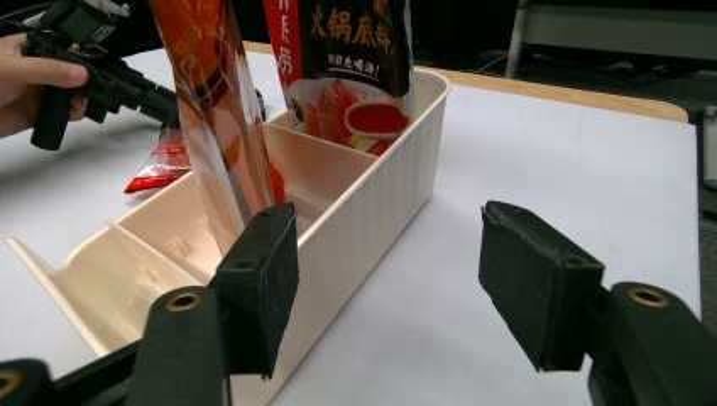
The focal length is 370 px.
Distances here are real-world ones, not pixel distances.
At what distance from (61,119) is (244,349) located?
1.355 feet

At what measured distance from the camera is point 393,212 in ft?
0.744

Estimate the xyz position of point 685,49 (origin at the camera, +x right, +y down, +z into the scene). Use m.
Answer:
(1.205, -0.563, 1.345)

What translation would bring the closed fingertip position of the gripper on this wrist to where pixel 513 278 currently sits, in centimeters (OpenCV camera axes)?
(2.6, 1.0, -3.0)

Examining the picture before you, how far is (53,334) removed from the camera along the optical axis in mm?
233

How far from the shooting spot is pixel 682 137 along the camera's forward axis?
1.059ft

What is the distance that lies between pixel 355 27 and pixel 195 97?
140mm

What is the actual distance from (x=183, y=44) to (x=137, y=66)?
23.40 inches

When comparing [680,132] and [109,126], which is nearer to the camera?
[680,132]

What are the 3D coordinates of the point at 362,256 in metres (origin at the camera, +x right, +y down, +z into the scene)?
(0.003, 0.031, 0.212)

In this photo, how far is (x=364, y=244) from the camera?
0.208 meters

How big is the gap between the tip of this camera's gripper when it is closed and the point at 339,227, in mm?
61

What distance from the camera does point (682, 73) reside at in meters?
1.717

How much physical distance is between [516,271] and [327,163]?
197mm

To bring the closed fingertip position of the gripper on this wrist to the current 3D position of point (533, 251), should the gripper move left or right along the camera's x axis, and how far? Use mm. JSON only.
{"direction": "right", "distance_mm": 27}

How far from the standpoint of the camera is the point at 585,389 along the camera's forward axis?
0.181 m

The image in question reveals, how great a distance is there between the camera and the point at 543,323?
0.236ft

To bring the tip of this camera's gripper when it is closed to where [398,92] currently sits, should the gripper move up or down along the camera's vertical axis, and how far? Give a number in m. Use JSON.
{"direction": "up", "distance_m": 0.068}

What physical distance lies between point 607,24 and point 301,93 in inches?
64.35

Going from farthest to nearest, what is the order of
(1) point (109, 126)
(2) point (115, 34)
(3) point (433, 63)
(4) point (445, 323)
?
(3) point (433, 63), (2) point (115, 34), (1) point (109, 126), (4) point (445, 323)

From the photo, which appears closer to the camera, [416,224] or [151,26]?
[416,224]

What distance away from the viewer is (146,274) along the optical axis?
0.799 ft

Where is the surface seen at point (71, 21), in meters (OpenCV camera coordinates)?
(-0.258, -0.164, 0.329)

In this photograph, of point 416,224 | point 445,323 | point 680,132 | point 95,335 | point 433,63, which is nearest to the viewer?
point 95,335

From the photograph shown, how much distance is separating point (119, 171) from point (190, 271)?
0.587 feet

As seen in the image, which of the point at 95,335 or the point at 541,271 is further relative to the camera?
the point at 95,335

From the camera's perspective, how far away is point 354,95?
22.8cm
